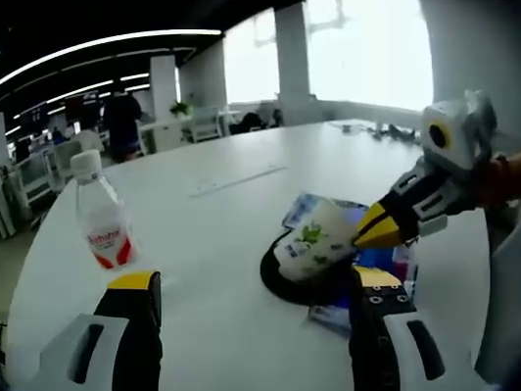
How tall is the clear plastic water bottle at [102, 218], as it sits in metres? 0.174
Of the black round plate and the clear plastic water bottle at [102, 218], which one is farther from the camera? black round plate
